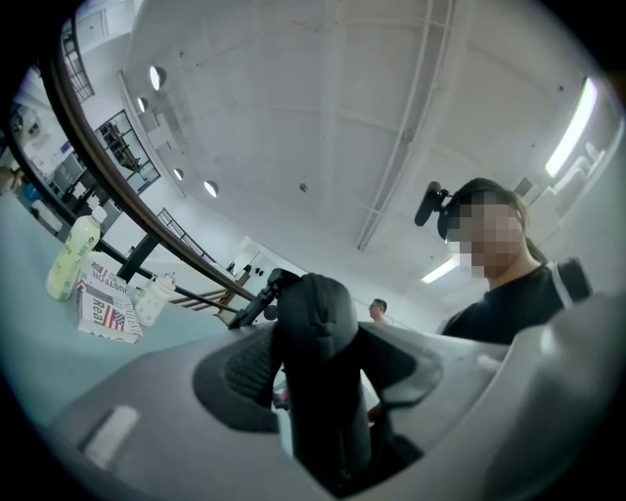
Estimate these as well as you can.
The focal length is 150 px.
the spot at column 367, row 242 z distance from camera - 362.4 centimeters
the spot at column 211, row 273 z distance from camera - 82.9 centimeters
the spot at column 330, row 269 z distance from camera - 376.0 centimeters
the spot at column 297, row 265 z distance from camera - 380.5 centimeters
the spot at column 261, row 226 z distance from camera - 440.4 centimeters
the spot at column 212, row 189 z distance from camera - 347.6 centimeters
